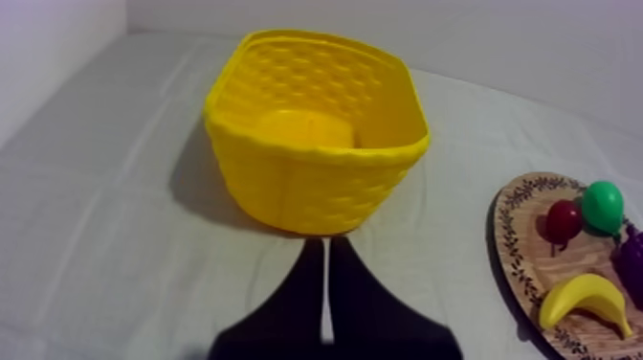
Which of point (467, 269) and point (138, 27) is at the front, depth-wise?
point (467, 269)
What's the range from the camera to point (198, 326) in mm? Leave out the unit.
268
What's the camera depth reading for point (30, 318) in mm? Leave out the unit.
232
